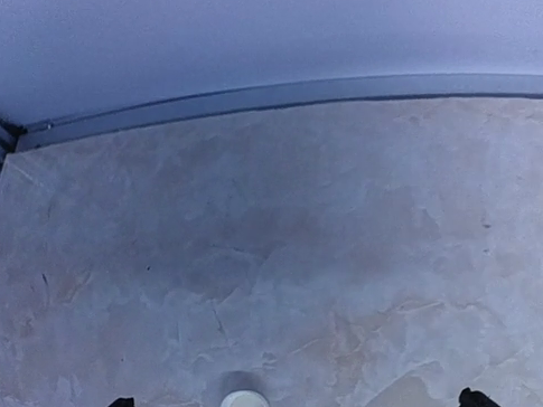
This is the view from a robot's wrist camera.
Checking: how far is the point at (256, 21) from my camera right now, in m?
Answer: 0.242
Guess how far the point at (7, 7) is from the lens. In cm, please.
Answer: 21.0
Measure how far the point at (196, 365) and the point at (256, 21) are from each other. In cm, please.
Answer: 21.6
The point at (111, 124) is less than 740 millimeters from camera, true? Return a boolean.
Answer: true
